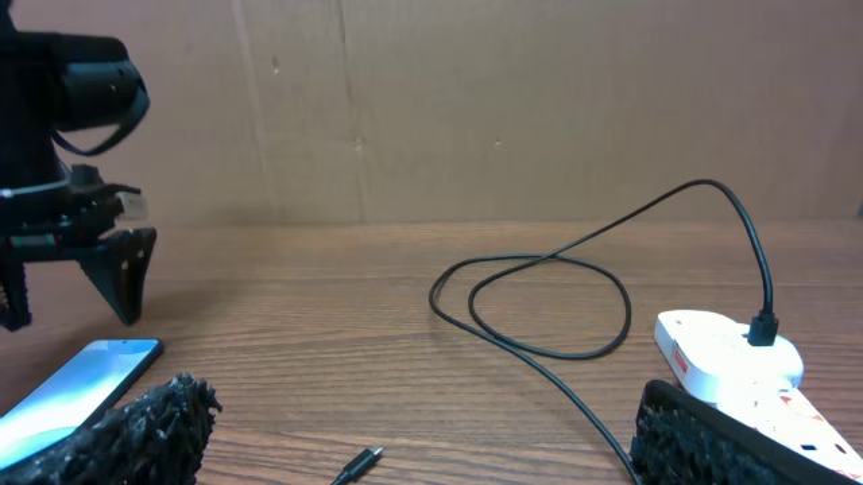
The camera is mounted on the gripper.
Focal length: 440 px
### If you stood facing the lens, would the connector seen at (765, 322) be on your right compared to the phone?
no

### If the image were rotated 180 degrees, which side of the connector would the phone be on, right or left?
right

